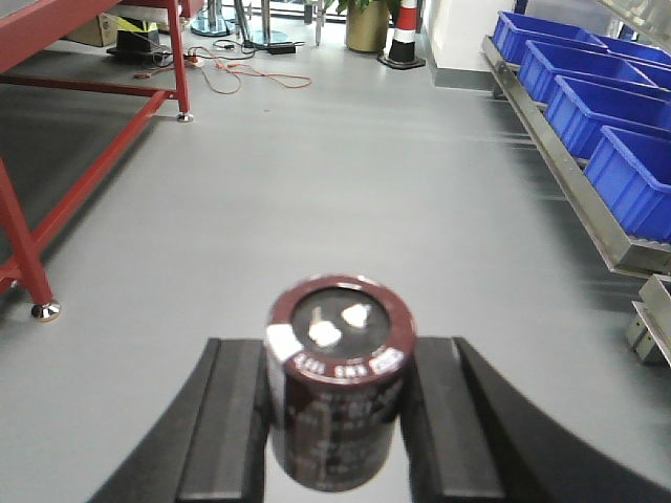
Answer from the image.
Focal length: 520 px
[request] What distance is there between the cylindrical capacitor seen at [339, 367] and the surface at [239, 345], in inches?
[reply] Around 1.1 in.
[request] Depth of the surface at [444, 58] from the viewer, in inches?
[reply] Around 109.2 in.
[request] At what distance from the camera does the surface at [371, 324] appear, in inches?
[reply] Around 4.4 in.
